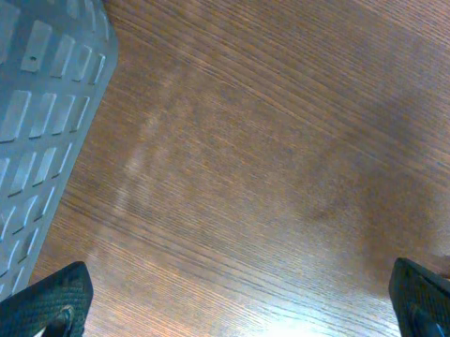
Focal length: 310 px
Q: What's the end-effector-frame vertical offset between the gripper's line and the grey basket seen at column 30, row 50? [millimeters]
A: 61 up
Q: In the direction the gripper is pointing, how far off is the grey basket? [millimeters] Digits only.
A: 75
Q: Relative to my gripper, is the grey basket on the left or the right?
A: left
